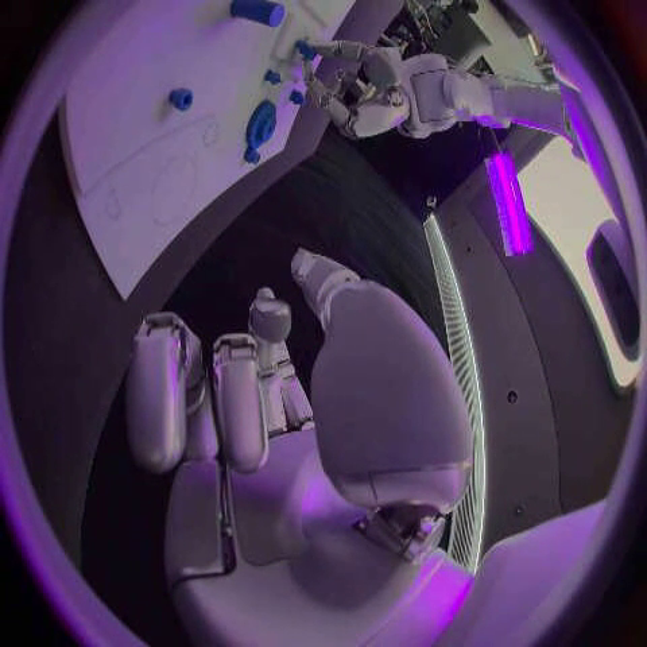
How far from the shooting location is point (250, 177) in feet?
0.96

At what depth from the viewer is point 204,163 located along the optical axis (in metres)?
0.15

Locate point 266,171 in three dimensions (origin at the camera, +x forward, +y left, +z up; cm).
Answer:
(34.8, 11.7, 27.5)

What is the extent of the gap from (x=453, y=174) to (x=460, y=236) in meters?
0.97

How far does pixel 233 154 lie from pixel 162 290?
0.593 ft

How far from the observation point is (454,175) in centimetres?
192.2

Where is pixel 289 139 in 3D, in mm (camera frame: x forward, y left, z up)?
(341, 68, 346)

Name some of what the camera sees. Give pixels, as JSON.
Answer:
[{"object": "board", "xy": [134, 135]}]

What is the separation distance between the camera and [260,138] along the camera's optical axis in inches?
7.89

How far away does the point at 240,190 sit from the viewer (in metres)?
0.29

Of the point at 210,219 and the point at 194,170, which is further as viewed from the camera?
the point at 210,219

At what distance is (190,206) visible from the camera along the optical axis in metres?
0.17

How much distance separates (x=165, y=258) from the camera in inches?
7.02

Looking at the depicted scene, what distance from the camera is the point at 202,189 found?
0.18 metres

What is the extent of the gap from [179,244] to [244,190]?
171 millimetres

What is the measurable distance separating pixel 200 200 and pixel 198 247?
0.297ft
